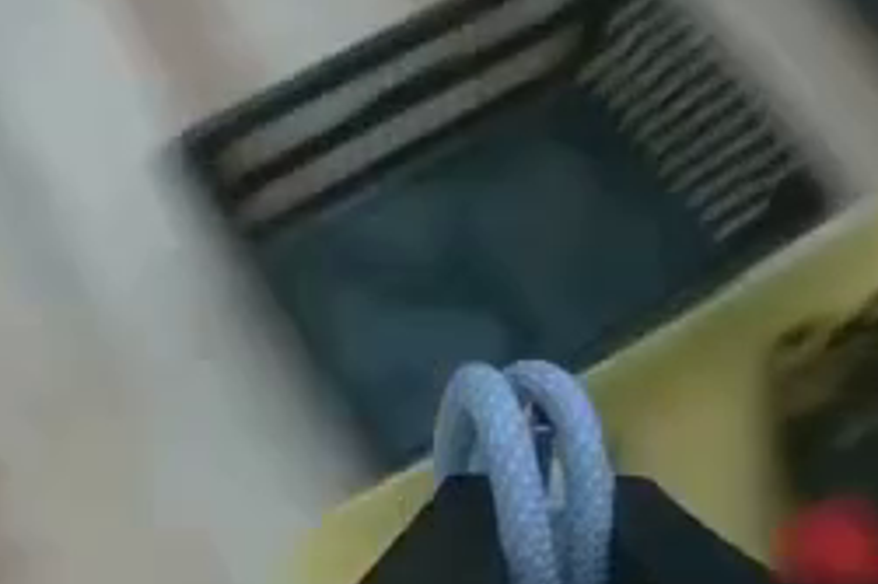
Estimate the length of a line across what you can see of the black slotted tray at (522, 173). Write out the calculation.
Physical size ≈ 15.0 cm
Edges: (283, 314), (715, 48)
Apparent size = √((715 − 283)² + (314 − 48)²) = 507 px
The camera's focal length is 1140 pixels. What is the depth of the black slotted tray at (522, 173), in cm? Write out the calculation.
Distance = focal length × physical size / apparent size = 1140 × 15.0 / 507 = 33.7 cm
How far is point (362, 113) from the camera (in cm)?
33.7
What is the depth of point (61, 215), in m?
0.355
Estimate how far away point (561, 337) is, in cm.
34.6
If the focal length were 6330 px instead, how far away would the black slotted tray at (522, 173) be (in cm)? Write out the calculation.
Distance = focal length × physical size / apparent size = 6330 × 15.0 / 507 = 187.3 cm
